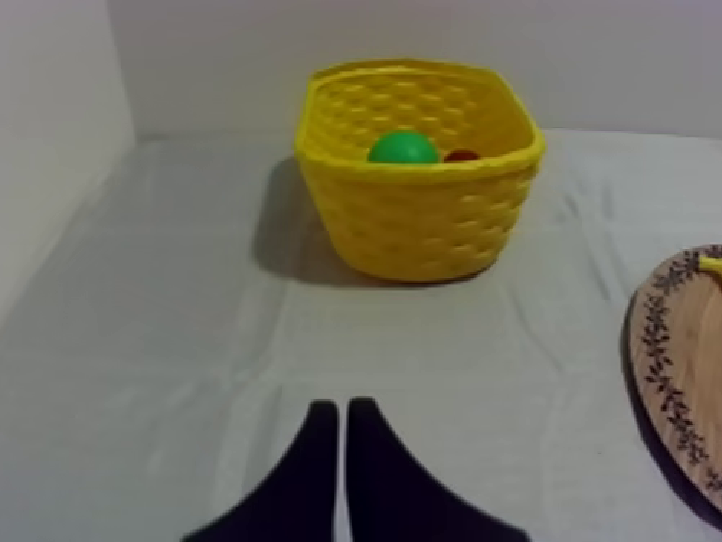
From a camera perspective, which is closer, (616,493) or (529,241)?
(616,493)

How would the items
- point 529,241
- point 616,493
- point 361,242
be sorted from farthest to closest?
point 529,241 > point 361,242 > point 616,493

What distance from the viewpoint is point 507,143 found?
459 mm

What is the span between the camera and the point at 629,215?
49.9cm

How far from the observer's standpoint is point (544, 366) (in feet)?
1.196

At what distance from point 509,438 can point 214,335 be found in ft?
0.752

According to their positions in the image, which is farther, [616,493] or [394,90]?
[394,90]

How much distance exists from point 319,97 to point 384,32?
167 millimetres

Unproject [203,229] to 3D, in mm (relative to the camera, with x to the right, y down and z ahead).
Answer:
(-153, -40, 531)

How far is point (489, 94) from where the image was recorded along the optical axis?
51.6cm

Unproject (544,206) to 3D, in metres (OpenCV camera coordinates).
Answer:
(0.178, -0.062, 0.520)

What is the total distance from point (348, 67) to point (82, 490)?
456 millimetres

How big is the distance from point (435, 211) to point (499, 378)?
12.2 cm

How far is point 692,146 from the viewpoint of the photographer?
2.016 ft

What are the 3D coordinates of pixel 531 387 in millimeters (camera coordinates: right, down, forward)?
(113, 76, 352)

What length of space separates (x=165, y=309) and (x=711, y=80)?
0.704 metres

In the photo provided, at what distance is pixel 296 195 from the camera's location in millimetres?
568

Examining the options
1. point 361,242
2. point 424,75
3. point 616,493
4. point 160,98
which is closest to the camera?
point 616,493

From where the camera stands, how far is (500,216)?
408mm

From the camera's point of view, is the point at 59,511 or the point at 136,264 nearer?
the point at 59,511

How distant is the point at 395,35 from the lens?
2.037ft

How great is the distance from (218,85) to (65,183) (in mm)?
235

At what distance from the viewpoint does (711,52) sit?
1.896 feet
